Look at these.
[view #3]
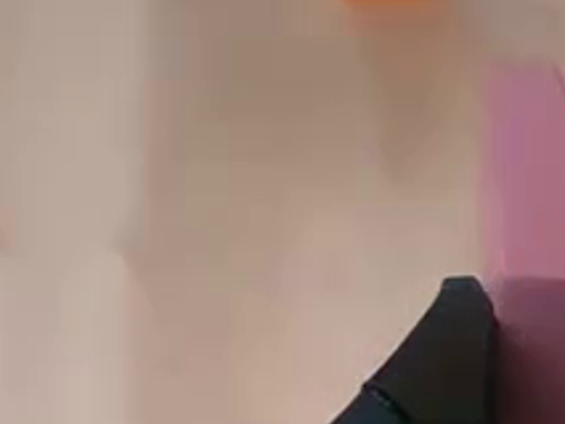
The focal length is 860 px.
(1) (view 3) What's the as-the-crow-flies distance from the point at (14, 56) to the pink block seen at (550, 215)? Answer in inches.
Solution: approx. 9.6 in
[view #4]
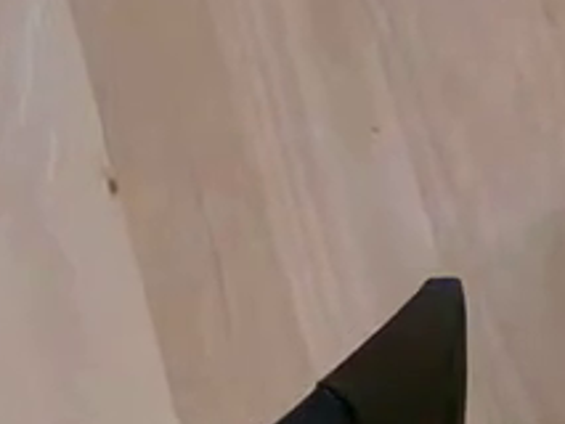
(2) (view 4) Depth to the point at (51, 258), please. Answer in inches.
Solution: approx. 11.3 in
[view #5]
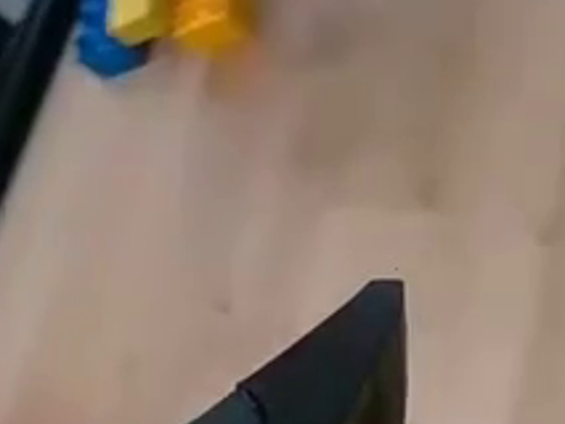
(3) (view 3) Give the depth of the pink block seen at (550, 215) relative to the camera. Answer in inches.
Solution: approx. 4.1 in
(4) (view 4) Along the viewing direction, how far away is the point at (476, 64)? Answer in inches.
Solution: approx. 8.6 in
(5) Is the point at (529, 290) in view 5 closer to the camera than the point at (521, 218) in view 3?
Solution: no
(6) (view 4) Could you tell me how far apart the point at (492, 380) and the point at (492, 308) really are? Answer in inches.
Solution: approx. 0.7 in
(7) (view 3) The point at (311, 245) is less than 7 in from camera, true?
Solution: no
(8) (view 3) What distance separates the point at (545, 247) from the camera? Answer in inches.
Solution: approx. 3.9 in
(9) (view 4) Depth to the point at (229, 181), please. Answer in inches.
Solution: approx. 10.0 in
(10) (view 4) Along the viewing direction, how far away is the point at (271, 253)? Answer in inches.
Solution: approx. 9.8 in
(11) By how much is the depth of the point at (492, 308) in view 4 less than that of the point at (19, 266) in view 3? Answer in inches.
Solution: 2.6 in
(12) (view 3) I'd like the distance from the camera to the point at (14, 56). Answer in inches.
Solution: approx. 12.2 in
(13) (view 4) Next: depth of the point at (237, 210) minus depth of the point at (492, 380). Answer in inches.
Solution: approx. 1.4 in
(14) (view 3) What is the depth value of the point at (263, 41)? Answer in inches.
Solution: approx. 10.9 in
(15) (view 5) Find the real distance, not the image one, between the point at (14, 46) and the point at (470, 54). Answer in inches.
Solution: approx. 10.5 in
